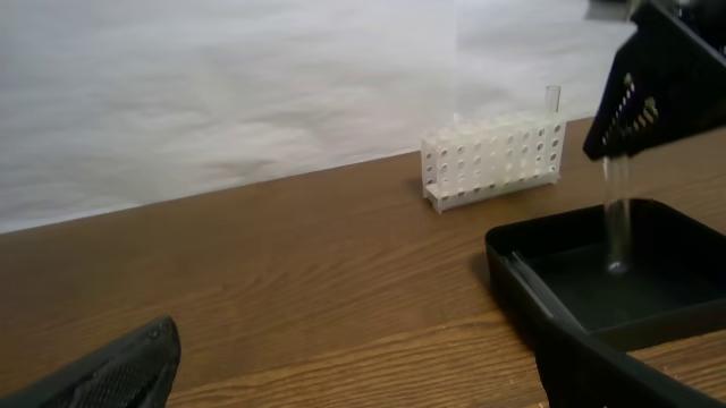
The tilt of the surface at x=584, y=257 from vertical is 88°.
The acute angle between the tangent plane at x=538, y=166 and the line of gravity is 1°.
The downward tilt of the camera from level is 29°.
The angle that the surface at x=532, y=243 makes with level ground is 83°.
